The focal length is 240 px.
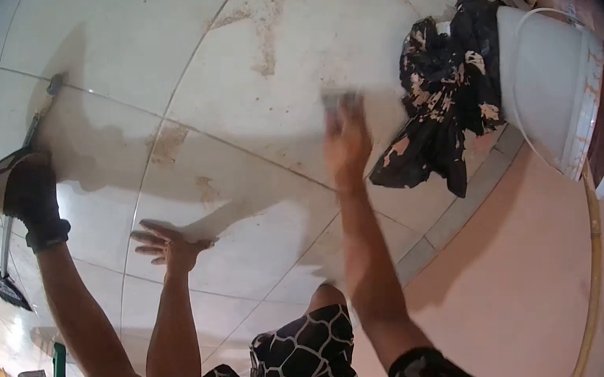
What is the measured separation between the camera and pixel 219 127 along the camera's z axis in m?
0.357

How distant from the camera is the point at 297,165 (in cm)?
44.1

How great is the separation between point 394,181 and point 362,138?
9.07 inches

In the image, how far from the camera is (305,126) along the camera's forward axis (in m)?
0.405

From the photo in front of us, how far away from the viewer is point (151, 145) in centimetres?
33.0

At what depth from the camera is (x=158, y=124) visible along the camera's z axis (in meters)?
0.318

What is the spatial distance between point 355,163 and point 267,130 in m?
0.153

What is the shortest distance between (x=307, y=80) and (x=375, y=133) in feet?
0.593

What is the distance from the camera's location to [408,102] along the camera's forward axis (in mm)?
430

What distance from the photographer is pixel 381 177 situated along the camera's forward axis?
0.520 meters

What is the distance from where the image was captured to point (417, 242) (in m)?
0.737

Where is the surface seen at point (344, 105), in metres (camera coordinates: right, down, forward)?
(0.070, -0.137, 0.378)

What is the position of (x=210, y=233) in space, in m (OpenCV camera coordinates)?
(-0.185, 0.090, 0.462)

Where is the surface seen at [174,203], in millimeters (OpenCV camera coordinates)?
(-232, 23, 401)

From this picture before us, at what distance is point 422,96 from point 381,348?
0.462 m

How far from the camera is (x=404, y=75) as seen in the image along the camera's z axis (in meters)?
0.389
